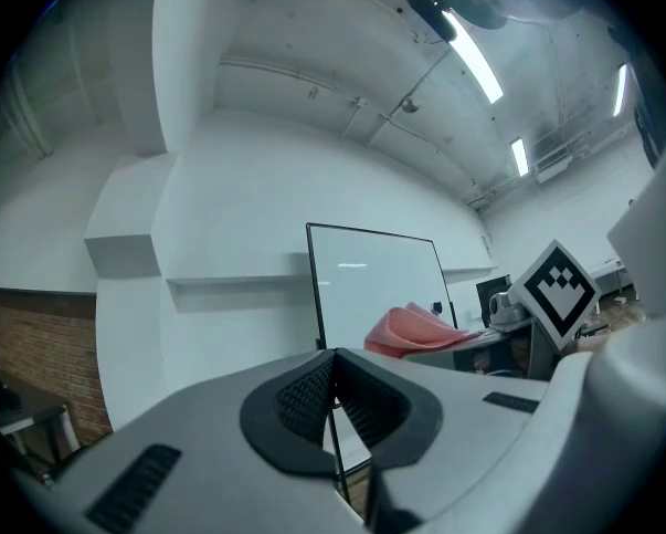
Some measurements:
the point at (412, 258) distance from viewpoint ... 116.6 cm
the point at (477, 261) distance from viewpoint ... 242.3 cm
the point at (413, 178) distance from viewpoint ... 209.6 cm
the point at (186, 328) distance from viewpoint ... 65.2 cm
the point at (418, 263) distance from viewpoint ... 118.0 cm
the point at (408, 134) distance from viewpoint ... 166.9 cm
